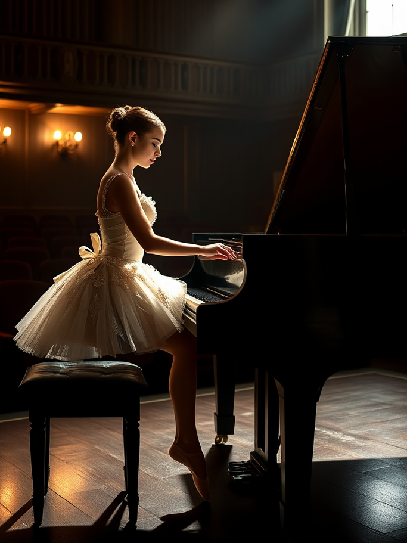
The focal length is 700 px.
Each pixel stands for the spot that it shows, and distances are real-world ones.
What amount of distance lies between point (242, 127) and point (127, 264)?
10.5m

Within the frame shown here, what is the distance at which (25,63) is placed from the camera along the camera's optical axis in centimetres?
992

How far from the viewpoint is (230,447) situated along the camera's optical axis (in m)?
3.58

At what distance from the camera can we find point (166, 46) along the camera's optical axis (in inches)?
481

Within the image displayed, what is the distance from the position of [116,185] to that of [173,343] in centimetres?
64

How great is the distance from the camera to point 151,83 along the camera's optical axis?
10955mm

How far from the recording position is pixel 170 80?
11.1 meters

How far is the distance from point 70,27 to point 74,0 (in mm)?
450

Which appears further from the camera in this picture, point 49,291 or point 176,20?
point 176,20

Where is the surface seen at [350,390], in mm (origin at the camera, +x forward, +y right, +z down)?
(4914, 1029, 829)

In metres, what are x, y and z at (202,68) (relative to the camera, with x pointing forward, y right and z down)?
(11.41, -0.02, -3.31)

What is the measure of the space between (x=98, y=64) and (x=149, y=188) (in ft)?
8.29

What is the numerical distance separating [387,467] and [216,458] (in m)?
0.80

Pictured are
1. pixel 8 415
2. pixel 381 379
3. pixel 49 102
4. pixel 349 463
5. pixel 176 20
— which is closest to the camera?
pixel 349 463

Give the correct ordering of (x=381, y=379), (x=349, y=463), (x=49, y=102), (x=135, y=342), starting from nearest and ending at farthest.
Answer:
(x=135, y=342)
(x=349, y=463)
(x=381, y=379)
(x=49, y=102)

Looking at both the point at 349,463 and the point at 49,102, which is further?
the point at 49,102

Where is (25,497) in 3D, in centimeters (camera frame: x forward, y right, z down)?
(284, -72, 92)

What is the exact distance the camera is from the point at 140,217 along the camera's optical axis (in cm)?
265

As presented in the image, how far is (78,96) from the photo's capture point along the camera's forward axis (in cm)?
1033

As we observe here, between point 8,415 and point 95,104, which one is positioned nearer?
point 8,415

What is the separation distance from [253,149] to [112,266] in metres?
10.4

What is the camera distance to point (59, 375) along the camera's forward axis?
2.54 m

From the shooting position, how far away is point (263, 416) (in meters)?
3.04
